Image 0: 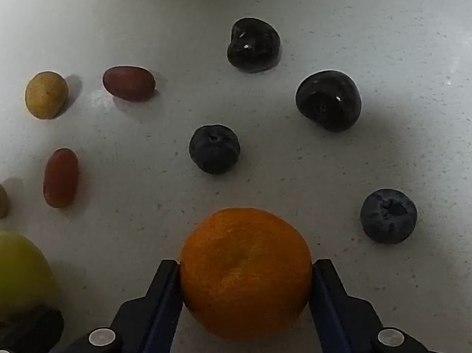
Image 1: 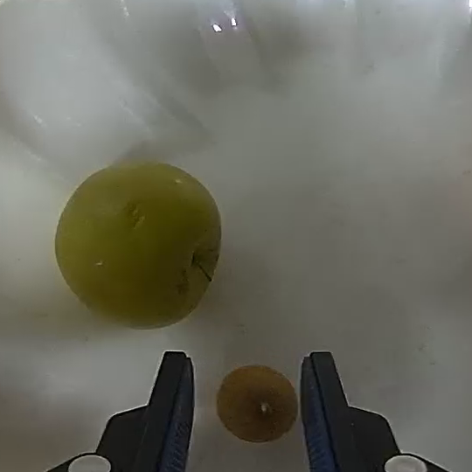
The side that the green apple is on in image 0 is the left.
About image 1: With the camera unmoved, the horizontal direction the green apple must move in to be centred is right.
